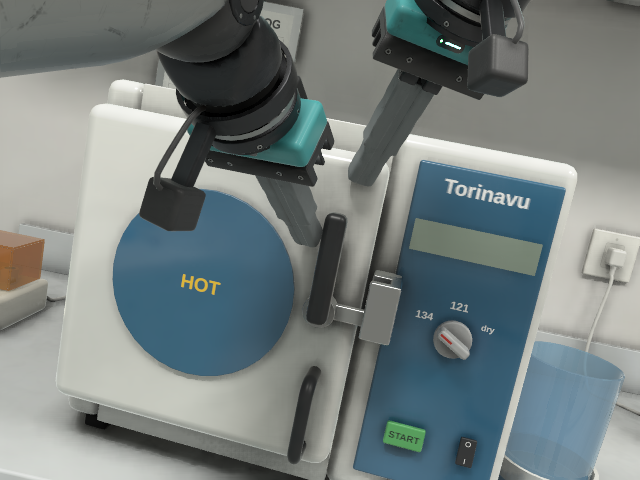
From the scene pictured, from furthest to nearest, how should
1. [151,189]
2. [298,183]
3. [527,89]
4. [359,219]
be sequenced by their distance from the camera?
[527,89] → [359,219] → [298,183] → [151,189]

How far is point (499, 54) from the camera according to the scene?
0.301 metres

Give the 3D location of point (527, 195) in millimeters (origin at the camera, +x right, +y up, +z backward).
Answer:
(177, 38, -499)

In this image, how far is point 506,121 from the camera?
102.9 centimetres

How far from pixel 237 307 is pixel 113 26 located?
13.17 inches

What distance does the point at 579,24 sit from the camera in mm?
996

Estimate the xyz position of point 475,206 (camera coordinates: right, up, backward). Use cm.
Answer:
(13.5, 2.9, -50.8)

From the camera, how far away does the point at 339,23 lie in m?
1.024

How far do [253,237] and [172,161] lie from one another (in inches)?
3.88

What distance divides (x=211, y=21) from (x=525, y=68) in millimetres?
162

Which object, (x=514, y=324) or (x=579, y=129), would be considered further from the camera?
(x=579, y=129)

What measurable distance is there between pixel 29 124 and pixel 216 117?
3.030 ft

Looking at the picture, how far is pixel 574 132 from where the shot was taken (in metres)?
1.024

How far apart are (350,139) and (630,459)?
61.8 cm

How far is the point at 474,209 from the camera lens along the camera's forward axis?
508mm

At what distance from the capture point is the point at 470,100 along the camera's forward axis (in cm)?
102.8

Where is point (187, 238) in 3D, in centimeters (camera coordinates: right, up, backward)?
(-11.7, 0.1, -51.7)

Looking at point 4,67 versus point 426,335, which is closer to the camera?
point 4,67

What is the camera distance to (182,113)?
1.793 ft

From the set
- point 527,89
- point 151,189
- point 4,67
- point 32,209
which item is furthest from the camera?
point 32,209

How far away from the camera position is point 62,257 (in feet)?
3.641

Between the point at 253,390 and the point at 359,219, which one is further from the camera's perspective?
the point at 253,390

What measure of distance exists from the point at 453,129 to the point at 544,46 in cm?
20.5
